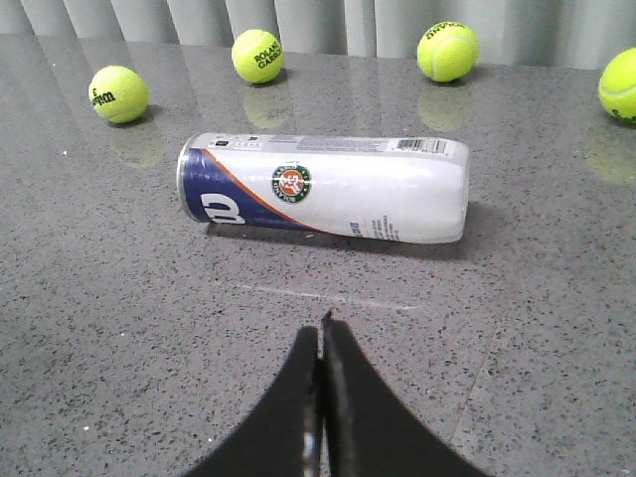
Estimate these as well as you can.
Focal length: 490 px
(1) How far off is the tennis can at (329, 189) from whoever took this picture? Tell me briefly.
Solution: Approximately 13.4 inches.
(2) Under 40 inches from the camera, the surface at (233, 205)? Reply YES or NO.
Solution: YES
(3) What's the as-the-crow-flies distance from the surface at (591, 154) to the tennis can at (329, 189)? Tell me briefly.
Solution: ~9.8 inches
(4) Could you estimate how far the surface at (112, 242) is from the camera? Tell me briefly.
Solution: Roughly 16.0 inches from the viewpoint.
